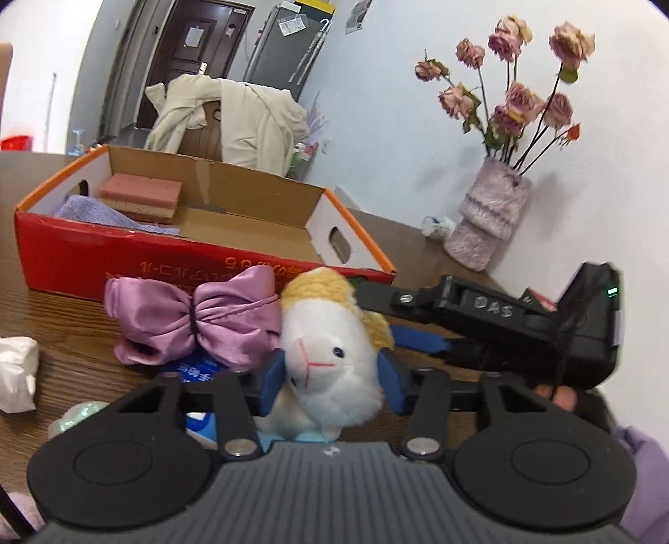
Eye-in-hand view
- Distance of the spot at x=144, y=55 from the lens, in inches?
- Roughly 106.0 in
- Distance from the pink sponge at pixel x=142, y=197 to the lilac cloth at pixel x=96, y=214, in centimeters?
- Roughly 9.1 cm
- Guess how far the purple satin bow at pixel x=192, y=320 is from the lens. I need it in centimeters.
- Roughly 15.9 cm
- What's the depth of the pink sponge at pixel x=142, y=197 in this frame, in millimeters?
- Roughly 299 mm
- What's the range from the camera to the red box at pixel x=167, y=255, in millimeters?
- Roughly 194 mm
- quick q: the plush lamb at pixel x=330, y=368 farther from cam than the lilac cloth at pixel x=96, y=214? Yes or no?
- No
